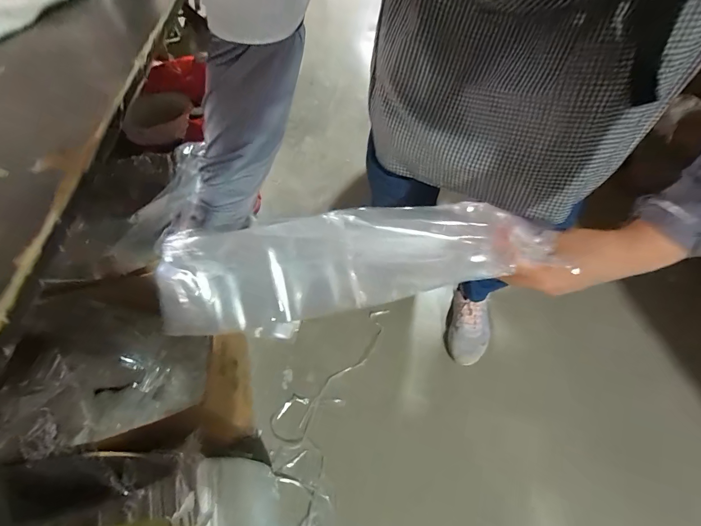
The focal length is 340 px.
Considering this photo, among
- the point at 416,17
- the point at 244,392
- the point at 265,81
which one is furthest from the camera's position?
the point at 244,392

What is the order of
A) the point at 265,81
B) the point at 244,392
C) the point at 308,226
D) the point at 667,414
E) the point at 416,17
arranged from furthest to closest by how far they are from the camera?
the point at 667,414
the point at 244,392
the point at 416,17
the point at 308,226
the point at 265,81

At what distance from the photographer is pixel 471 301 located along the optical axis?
2.879 feet

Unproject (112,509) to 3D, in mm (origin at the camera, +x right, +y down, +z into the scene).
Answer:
(-429, 445, 614)

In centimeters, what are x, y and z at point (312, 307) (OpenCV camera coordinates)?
(-5.8, 6.7, 51.6)

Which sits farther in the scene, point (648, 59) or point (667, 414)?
point (667, 414)

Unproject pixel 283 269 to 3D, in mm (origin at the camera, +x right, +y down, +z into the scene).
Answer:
(-96, 10, 489)

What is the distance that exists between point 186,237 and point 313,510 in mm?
620

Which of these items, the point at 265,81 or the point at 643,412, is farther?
the point at 643,412

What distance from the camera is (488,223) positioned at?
1.420ft

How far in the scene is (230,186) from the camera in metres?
0.436

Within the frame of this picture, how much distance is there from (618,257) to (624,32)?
0.281m

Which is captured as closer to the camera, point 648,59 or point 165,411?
point 648,59

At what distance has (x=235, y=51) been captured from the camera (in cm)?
34.6

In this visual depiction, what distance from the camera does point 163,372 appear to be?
74.0cm

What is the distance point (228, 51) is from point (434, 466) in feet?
2.888

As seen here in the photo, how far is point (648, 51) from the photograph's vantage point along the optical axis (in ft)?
1.300

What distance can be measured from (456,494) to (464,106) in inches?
31.38

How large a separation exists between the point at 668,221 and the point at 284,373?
2.628 feet

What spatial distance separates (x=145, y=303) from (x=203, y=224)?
46.0cm

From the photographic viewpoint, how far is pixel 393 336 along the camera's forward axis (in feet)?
3.048

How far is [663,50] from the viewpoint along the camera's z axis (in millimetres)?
403

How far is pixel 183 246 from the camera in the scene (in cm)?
48.8
